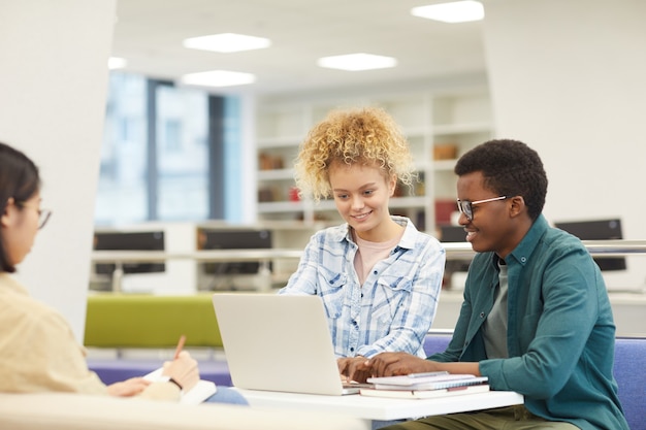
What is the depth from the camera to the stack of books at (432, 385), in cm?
232.4
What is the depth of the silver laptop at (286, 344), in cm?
243.6
